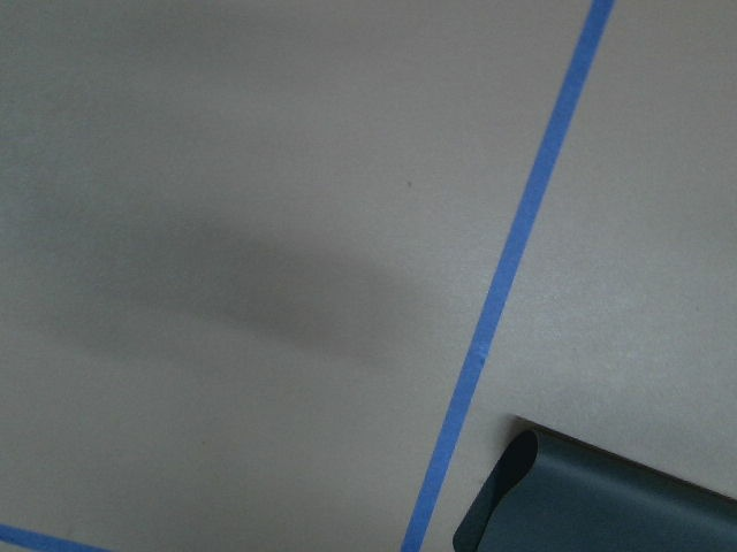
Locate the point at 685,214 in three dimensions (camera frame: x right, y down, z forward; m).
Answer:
(0.157, -0.030, 0.262)

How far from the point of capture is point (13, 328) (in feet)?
0.850

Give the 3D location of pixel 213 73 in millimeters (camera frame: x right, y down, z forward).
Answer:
(-72, -93, 246)

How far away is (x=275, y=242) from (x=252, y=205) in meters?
0.021

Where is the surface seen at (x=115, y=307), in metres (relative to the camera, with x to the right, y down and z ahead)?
(-0.124, 0.016, 0.259)

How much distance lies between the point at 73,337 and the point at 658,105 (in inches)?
12.05

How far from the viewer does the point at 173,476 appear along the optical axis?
27.3 centimetres

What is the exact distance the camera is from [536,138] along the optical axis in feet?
0.837

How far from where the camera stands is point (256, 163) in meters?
0.252

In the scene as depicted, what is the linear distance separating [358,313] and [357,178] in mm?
66

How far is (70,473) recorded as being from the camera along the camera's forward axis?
270 millimetres

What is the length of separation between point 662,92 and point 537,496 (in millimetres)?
209

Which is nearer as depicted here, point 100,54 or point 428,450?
point 100,54

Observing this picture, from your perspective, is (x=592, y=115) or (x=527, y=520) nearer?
(x=592, y=115)

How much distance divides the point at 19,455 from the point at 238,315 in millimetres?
134

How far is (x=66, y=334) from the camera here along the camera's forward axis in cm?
26.0

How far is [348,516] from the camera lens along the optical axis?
279 mm

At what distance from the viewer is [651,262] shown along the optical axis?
26.5 cm

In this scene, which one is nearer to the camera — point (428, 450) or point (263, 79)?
point (263, 79)

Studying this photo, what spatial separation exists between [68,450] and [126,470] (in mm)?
30

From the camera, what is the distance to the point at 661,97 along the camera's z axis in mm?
254
